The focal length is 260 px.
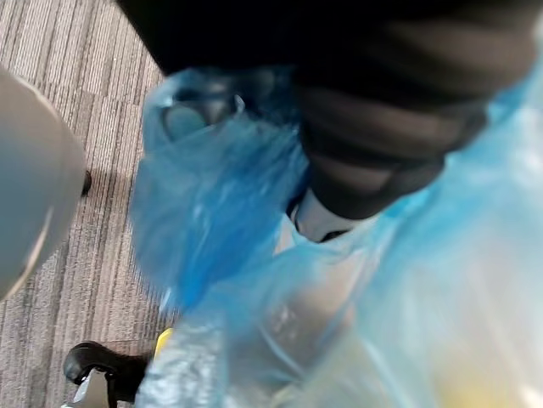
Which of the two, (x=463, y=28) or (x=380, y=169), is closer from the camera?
(x=463, y=28)

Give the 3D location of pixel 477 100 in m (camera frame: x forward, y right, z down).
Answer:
(0.052, 0.040, -0.022)

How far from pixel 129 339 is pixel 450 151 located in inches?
23.98

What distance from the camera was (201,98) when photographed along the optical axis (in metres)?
0.08

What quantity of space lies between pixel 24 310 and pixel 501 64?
0.66 meters

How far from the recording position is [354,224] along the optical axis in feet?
0.31

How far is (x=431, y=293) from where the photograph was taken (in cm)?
17.4

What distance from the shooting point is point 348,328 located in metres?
0.16

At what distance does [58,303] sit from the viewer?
1.517 ft

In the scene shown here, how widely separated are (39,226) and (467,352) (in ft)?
1.00

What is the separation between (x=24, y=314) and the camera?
0.44 meters

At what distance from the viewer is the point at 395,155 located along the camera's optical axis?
0.06m

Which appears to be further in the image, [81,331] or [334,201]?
[81,331]

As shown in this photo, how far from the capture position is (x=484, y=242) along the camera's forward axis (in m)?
0.19

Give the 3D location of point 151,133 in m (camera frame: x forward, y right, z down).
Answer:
(0.094, -0.047, -0.028)

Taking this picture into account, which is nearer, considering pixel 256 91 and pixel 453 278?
pixel 256 91

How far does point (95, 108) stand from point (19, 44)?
161mm
